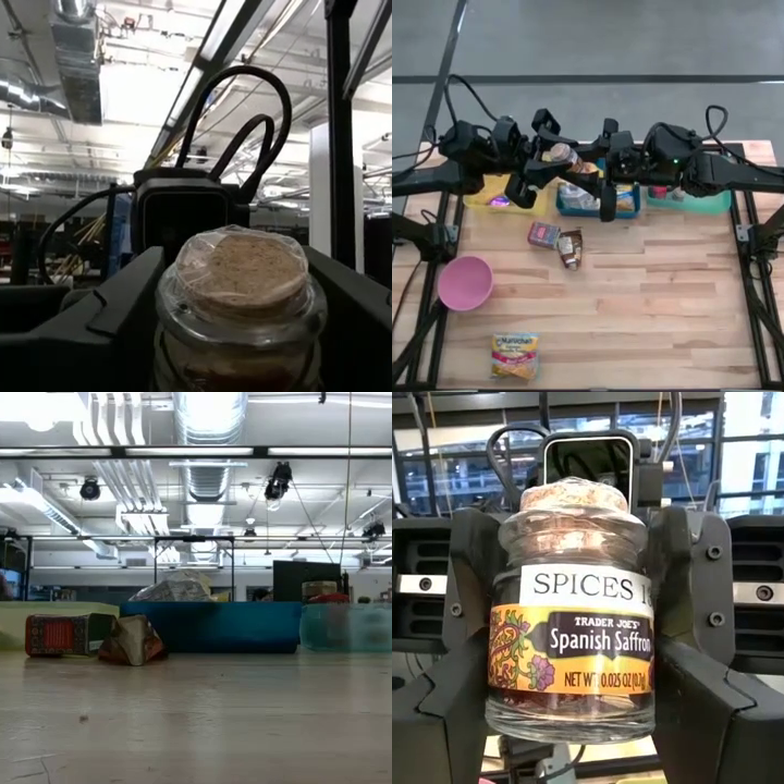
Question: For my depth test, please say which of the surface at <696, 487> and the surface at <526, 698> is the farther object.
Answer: the surface at <696, 487>

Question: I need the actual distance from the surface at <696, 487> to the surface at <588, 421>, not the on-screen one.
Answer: roughly 160.8 centimetres

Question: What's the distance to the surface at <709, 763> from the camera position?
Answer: roughly 7.9 centimetres

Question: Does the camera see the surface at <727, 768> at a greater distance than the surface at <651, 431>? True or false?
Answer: false

